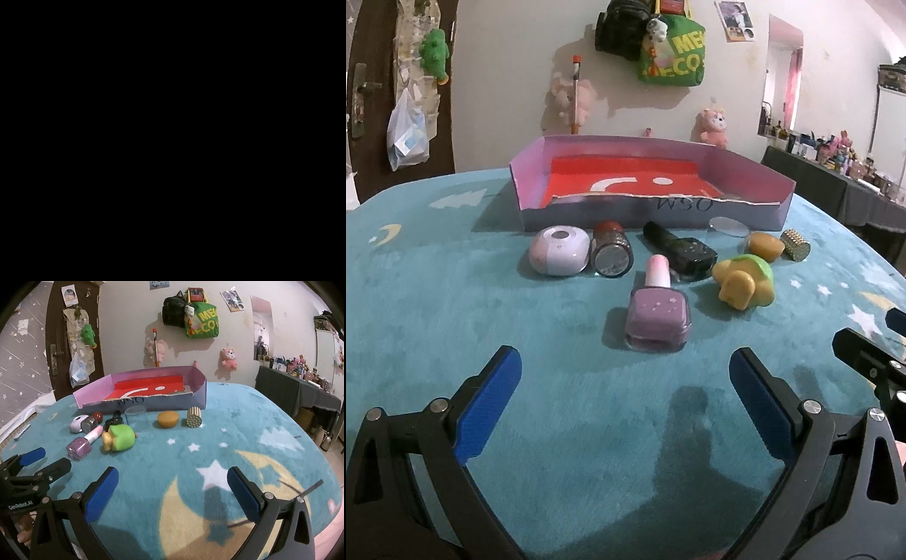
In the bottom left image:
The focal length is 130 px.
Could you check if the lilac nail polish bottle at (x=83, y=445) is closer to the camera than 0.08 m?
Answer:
No
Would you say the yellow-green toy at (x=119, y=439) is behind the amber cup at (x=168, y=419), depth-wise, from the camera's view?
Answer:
No
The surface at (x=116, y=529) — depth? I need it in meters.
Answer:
0.084 m.
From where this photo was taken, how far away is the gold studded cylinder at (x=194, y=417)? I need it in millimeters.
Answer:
Roughly 205 mm.
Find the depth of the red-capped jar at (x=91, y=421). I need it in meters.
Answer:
0.216 m or so.
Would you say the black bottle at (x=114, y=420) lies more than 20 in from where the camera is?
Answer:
No
